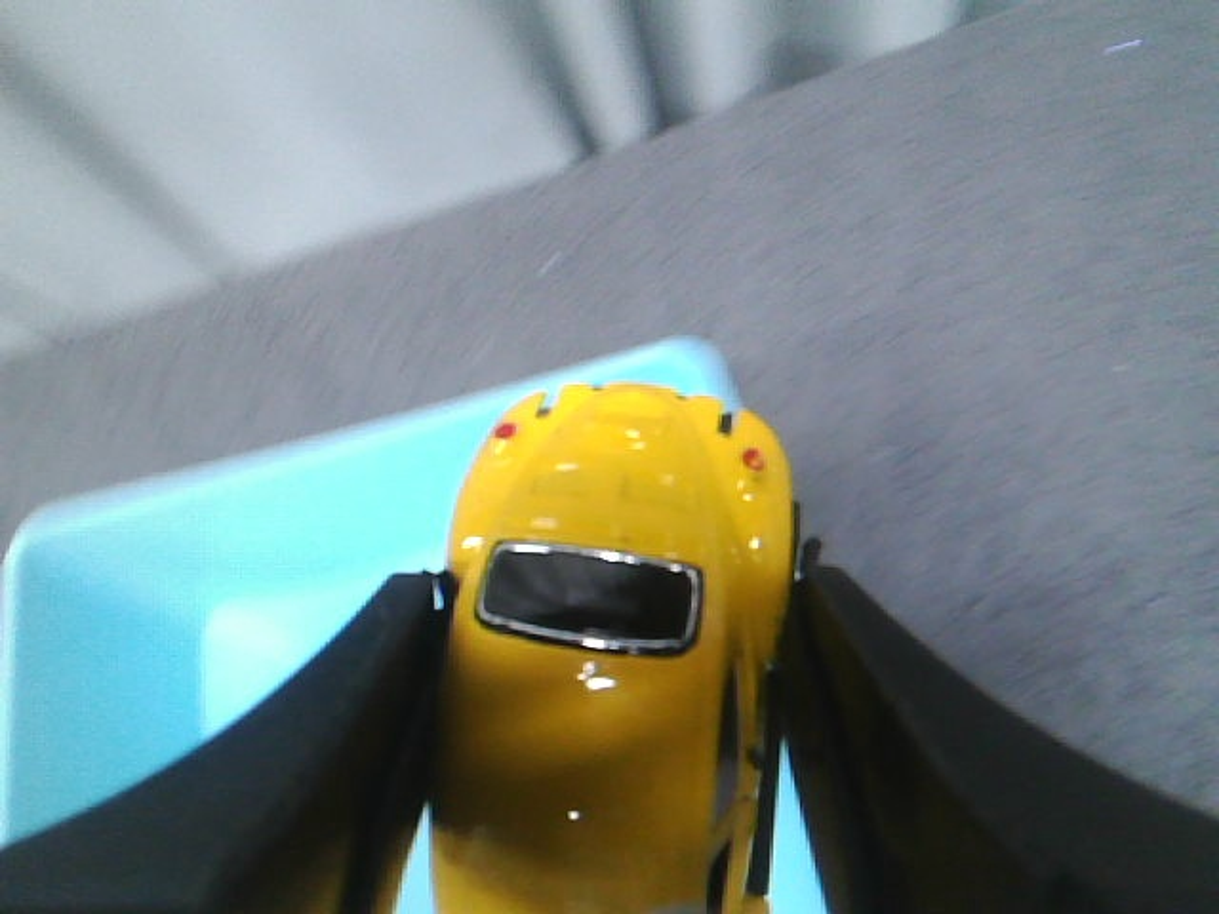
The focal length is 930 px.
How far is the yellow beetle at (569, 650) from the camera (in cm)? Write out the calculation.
Actual size ≈ 3.9 cm
Edge pixels: (451, 643), (768, 663)
Size in the image = √((768 - 451)² + (663 - 643)²) = 318 px
Distance from the camera = focal length · actual size / size in the image = 930 · 3.9 / 318 = 11.4 cm
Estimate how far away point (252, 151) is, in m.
0.43
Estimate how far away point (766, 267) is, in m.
0.43
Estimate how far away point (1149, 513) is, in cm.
35.7
